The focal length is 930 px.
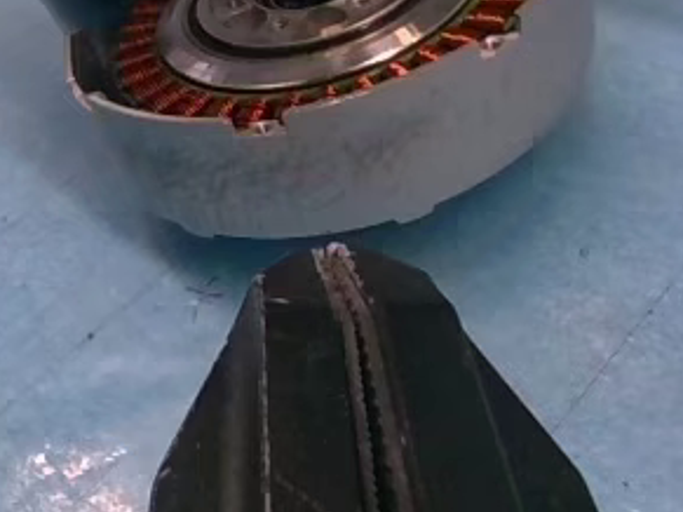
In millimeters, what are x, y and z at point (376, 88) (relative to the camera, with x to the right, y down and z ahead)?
(5, -26, 142)

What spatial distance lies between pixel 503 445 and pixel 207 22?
116mm

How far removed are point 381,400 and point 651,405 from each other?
0.271 ft

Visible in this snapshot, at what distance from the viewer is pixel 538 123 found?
161 millimetres

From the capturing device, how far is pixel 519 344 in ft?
0.50

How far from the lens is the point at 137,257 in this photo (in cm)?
17.1

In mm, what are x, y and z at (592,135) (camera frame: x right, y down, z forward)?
(46, -23, 177)

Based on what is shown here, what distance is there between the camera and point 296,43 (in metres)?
0.16

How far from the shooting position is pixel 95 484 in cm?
14.4

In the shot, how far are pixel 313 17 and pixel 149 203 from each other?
0.147ft

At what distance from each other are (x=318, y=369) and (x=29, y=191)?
130 mm

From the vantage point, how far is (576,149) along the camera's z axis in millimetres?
176

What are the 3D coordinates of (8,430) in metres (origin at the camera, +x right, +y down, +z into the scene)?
(-0.055, 0.029, 0.152)

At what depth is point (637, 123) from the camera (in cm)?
17.8

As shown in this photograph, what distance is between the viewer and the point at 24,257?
0.18m

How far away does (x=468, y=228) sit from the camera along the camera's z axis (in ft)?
0.55
